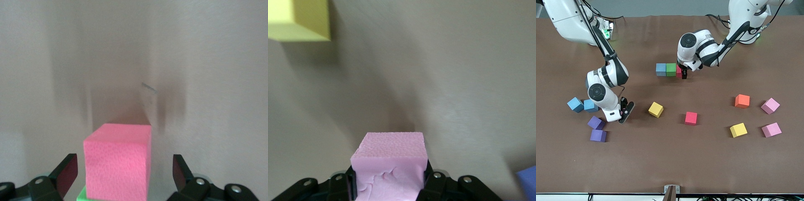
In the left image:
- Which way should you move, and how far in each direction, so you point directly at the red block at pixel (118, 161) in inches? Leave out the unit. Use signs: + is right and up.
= (-0.2, 0.5)
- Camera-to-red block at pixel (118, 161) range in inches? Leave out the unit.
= 5.4
